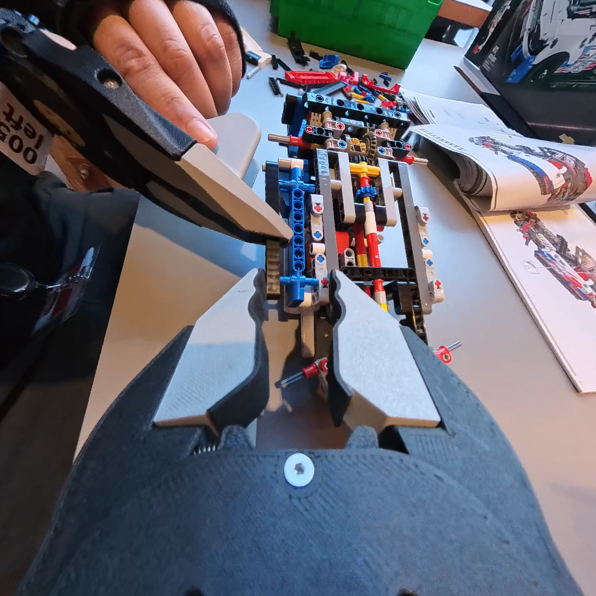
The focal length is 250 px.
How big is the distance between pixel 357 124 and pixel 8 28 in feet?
0.604

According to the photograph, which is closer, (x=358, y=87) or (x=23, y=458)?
(x=23, y=458)

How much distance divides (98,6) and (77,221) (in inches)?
10.12

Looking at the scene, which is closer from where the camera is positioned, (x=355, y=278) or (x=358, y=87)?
(x=355, y=278)

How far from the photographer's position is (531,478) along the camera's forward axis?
0.558 feet

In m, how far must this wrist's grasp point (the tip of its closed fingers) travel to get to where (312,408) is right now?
0.089

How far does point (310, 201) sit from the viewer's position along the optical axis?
15.5 centimetres

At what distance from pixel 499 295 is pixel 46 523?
43.4 cm

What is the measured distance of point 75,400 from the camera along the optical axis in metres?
0.223

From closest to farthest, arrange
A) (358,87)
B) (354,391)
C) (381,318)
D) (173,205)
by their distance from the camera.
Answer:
1. (354,391)
2. (381,318)
3. (173,205)
4. (358,87)

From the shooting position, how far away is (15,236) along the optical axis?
0.657 ft

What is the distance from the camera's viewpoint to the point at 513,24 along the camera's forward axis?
1.731 ft

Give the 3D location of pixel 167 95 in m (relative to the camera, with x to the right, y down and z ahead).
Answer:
(-0.064, -0.099, 0.122)

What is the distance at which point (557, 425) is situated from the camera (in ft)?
0.633

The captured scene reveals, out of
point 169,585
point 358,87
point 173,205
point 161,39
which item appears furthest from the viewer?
point 358,87

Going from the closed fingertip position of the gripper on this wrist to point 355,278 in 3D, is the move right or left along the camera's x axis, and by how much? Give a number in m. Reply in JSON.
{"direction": "right", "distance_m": 0.036}

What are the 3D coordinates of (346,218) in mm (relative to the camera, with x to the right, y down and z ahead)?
(31, -51, 160)

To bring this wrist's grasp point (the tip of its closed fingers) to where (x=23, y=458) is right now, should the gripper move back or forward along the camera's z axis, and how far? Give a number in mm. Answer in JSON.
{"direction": "forward", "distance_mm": 44}

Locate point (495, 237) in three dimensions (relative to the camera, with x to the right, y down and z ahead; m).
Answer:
(0.228, -0.070, 0.288)

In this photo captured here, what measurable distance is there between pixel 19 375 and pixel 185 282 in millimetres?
170

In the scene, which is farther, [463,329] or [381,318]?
[463,329]

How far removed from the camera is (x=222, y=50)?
0.146 meters

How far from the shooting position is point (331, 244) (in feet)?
0.498

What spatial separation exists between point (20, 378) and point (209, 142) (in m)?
0.256

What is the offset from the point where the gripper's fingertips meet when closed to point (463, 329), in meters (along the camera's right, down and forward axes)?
(0.147, 0.042, 0.069)

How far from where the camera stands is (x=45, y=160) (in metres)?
0.158
